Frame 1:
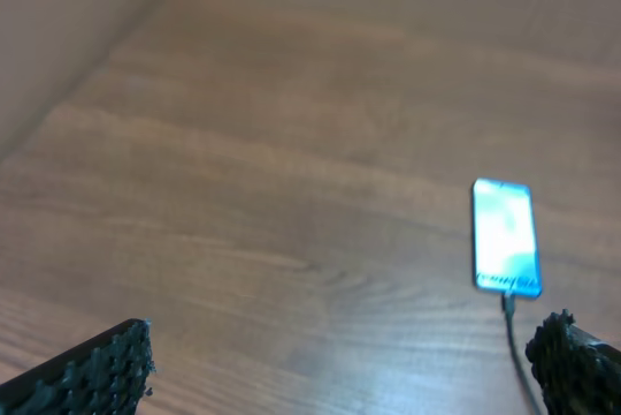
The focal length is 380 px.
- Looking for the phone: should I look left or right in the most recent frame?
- Right
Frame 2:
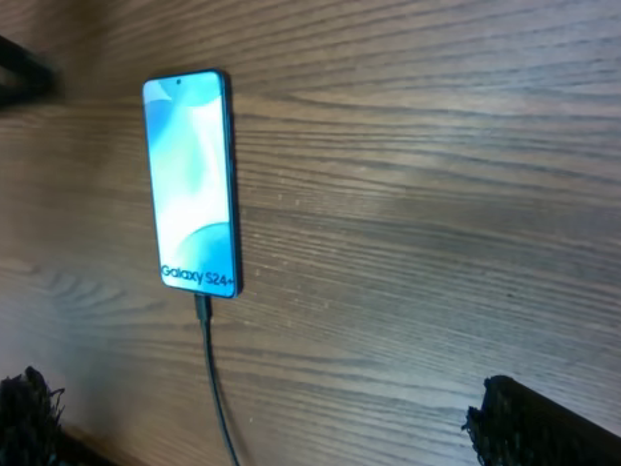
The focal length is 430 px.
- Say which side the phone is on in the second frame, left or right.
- Left
